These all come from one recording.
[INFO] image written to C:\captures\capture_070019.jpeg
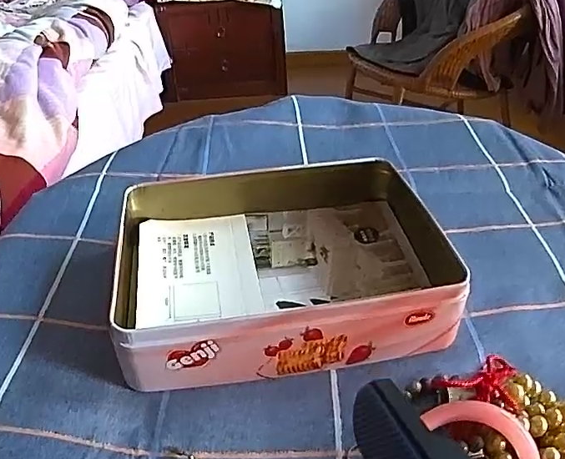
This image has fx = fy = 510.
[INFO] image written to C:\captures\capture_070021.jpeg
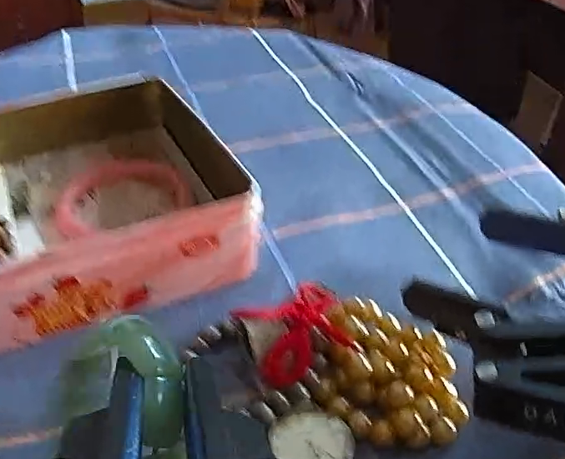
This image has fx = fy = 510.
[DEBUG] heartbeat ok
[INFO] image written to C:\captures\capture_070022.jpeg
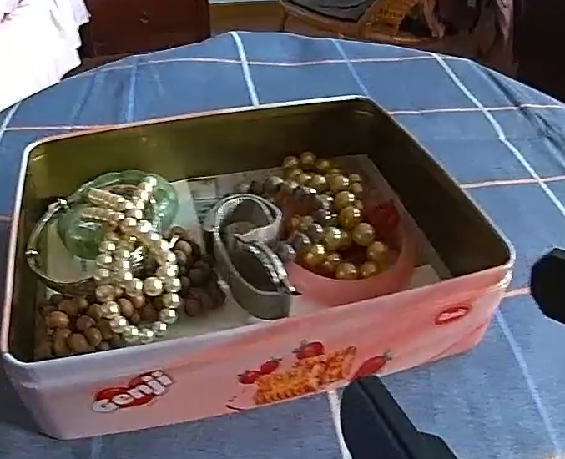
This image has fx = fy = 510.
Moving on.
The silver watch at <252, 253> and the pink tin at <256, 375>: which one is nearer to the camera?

The pink tin

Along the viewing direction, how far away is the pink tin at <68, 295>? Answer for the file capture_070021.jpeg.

0.20 m

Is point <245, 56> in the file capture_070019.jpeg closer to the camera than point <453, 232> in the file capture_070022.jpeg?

No

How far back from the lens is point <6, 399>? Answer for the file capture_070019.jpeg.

0.24 m

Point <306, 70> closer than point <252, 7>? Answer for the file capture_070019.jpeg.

No

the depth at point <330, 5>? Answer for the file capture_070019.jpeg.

2.37 m

